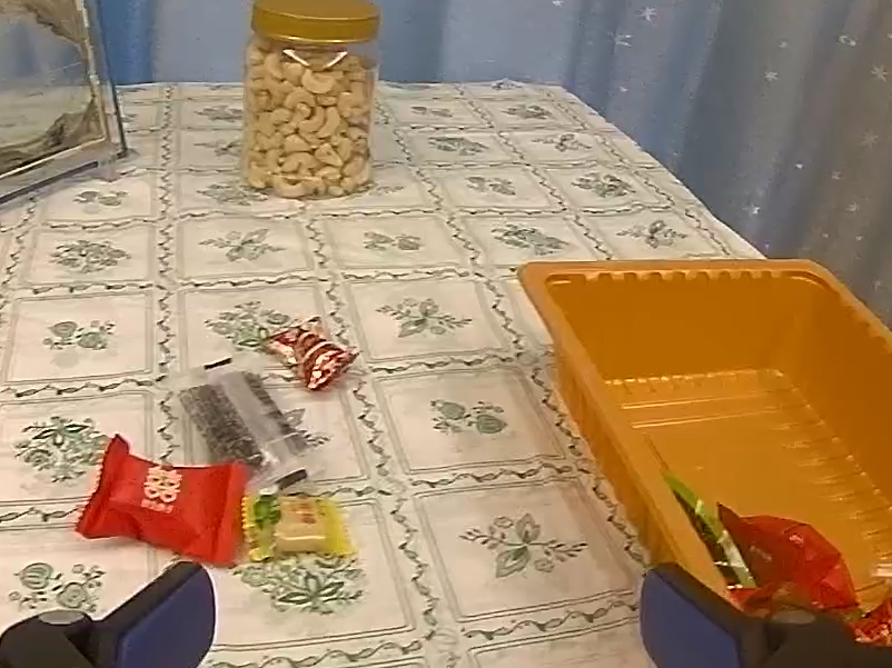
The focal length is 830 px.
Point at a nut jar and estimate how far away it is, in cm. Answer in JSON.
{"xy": [309, 95], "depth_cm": 55.3}
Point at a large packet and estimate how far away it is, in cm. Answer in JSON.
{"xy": [162, 500], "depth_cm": 32.3}
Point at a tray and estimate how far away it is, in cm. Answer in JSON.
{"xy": [874, 339], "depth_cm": 42.6}
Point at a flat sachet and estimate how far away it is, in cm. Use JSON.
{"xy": [240, 422], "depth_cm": 37.2}
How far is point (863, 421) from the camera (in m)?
0.427
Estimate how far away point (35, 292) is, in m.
0.456
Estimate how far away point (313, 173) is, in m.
0.586
